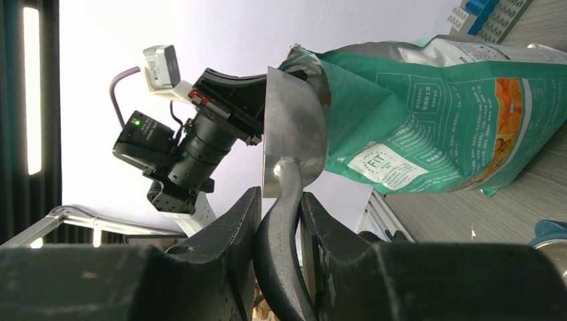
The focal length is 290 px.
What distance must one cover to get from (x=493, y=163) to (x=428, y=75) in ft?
0.40

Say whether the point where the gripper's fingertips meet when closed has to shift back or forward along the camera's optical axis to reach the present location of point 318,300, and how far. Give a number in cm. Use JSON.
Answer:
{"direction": "back", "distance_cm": 7.5}

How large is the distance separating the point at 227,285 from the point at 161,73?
0.996ft

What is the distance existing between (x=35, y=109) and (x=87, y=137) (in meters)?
2.17

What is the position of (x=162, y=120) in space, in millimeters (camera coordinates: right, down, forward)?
(-338, -114, 792)

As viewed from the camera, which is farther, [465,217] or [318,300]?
[465,217]

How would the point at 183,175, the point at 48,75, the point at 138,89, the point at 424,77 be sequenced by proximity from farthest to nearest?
1. the point at 48,75
2. the point at 138,89
3. the point at 183,175
4. the point at 424,77

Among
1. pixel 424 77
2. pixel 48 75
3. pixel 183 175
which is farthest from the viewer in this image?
pixel 48 75

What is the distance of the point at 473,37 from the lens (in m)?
0.56

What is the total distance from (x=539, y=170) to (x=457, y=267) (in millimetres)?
476

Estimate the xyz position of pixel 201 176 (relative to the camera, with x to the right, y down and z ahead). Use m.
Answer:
(-0.110, 0.020, 0.382)

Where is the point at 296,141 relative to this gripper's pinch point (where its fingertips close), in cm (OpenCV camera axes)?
(1.0, -2.8, 1.3)

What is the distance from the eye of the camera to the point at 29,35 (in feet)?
7.13

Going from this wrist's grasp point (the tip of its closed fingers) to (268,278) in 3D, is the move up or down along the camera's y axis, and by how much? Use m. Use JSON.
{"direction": "down", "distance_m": 0.021}

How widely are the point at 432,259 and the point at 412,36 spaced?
856 millimetres

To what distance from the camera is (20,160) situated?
242.9 centimetres

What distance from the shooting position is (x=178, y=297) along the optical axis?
0.04 m

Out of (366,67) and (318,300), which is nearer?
(318,300)

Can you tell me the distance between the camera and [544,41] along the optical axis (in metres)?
0.42

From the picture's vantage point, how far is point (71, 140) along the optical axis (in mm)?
806

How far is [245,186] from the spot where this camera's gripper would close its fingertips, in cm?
73.5

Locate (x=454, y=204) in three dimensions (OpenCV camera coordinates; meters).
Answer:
(0.311, 0.080, 0.528)

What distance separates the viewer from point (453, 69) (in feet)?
0.96

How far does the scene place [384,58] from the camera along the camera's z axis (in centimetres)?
29.6

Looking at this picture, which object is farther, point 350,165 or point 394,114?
point 350,165

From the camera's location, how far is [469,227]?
0.48 m

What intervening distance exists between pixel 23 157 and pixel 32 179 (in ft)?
1.07
